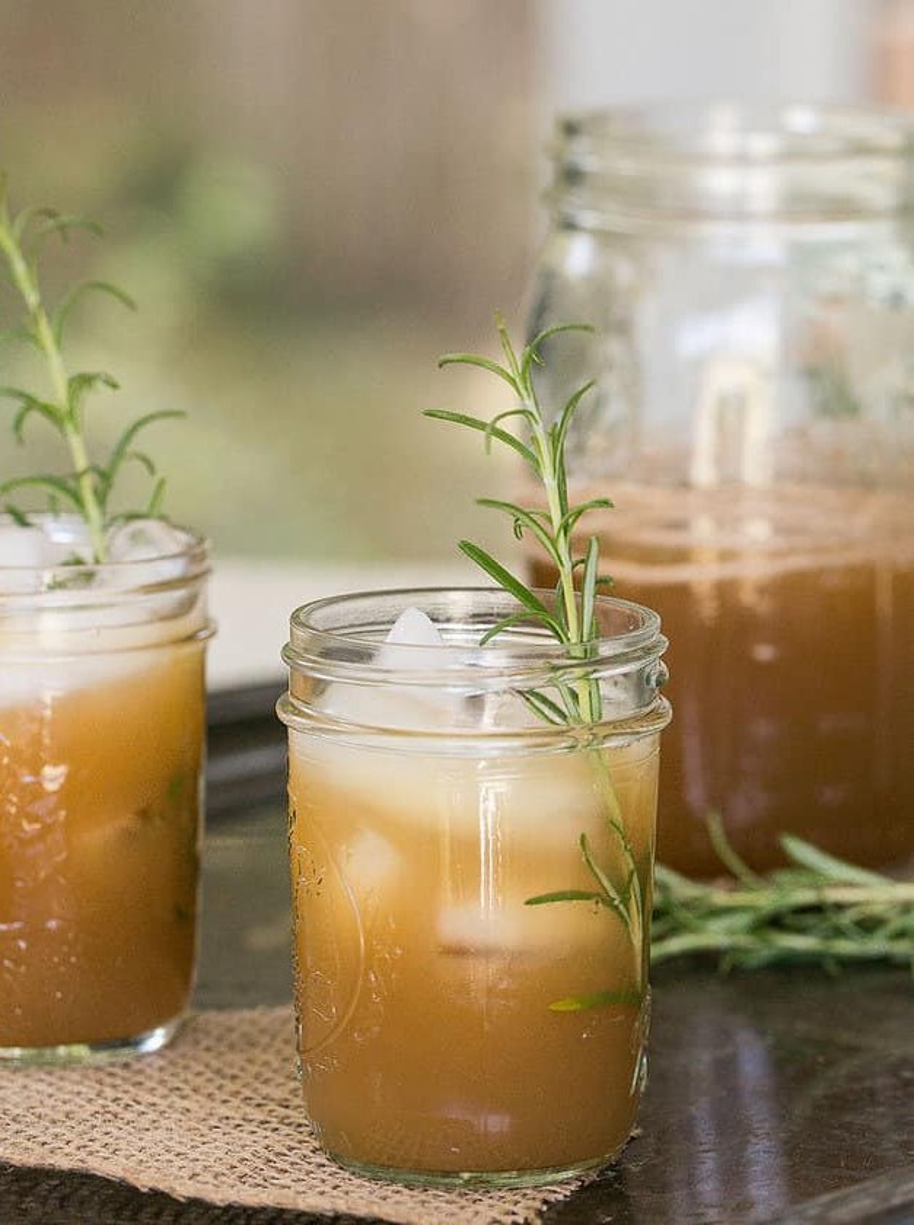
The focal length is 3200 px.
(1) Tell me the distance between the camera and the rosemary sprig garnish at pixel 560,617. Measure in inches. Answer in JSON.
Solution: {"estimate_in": 24.0}
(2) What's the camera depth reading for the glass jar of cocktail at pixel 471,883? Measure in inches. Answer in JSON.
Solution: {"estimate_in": 23.0}
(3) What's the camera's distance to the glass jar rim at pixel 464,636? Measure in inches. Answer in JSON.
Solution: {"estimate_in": 24.5}
